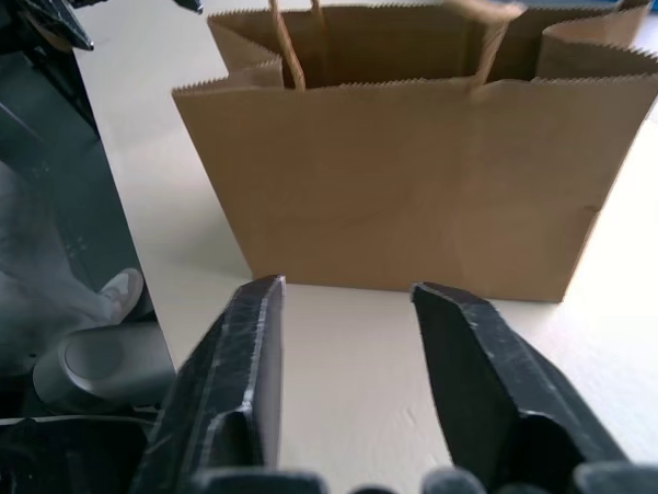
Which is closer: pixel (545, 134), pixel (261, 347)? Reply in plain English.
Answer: Pixel (261, 347), I think.
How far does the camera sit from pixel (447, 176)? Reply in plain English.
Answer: It's 19.9 cm away.
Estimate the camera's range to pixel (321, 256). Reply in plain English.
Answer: Approximately 25.7 cm.
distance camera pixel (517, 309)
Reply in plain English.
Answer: About 25.5 cm from the camera.
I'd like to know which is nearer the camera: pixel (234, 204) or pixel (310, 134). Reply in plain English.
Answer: pixel (310, 134)
